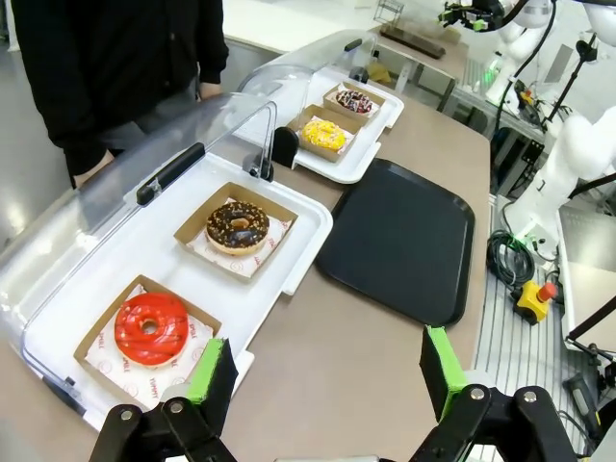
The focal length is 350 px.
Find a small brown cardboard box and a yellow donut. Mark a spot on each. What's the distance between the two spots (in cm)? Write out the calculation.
Small brown cardboard box: at (150, 286), depth ~ 42.1 cm
Yellow donut: at (323, 134), depth ~ 69.6 cm
Gap across the image ~ 36.3 cm
Depth gap = 69.6 - 42.1 = 27.5 cm
Total distance = sqrt(gap across the image**2 + depth gap**2) = sqrt(36.3**2 + 27.5**2) = 45.5 cm
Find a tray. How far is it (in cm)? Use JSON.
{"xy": [398, 244], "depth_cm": 59.0}
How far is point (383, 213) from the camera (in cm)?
63.2
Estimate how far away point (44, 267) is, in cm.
23.7
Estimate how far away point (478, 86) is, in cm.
169.0
